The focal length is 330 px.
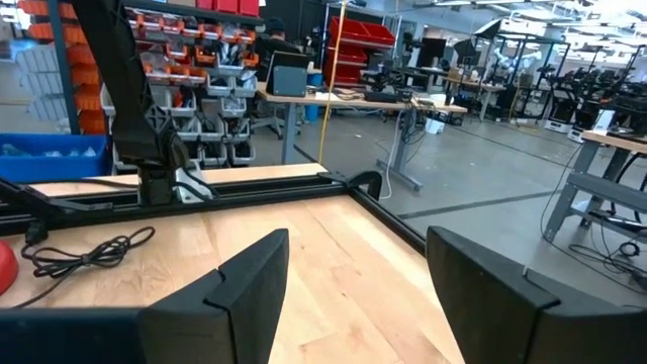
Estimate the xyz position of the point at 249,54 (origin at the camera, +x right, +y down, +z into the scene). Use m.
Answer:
(-0.478, -0.826, 2.058)

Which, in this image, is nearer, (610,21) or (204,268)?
(204,268)

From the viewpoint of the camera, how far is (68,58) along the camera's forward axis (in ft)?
6.523

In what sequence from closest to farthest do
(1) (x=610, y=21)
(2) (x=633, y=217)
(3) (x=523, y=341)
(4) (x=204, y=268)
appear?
(3) (x=523, y=341) → (4) (x=204, y=268) → (2) (x=633, y=217) → (1) (x=610, y=21)

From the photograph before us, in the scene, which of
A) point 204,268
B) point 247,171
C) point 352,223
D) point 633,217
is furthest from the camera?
point 633,217

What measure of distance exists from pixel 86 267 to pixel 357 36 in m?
5.024

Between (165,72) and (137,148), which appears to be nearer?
(137,148)

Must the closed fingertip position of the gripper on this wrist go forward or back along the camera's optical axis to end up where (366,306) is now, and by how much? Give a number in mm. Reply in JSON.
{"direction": "forward", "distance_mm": 297}

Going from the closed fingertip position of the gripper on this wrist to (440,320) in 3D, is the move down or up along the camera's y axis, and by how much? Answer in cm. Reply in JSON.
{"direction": "down", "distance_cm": 14.9}

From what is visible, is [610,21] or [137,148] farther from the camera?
[610,21]

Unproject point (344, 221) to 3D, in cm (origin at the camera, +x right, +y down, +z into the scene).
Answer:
(3.6, 6.8, 59.4)

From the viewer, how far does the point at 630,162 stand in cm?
261.2

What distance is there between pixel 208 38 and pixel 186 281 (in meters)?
1.877

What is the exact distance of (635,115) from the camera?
7.736ft

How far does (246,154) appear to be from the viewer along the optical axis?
2.385m

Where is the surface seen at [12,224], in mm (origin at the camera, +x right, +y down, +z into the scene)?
(-422, 55, 437)

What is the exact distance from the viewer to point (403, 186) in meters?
3.055

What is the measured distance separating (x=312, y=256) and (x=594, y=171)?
3083 mm

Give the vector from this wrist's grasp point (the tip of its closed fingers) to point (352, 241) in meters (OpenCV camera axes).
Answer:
(0.035, 0.075, 0.431)

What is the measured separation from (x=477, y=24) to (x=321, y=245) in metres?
6.366

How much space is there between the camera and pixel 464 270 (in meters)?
0.081

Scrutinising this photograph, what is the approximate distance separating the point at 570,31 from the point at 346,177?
6.479m

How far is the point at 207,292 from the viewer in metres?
0.062

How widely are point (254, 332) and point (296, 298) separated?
0.351 meters

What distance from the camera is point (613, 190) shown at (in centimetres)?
220.8

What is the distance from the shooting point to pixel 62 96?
2134 mm

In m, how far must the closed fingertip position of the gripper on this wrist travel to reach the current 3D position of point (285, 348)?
0.277
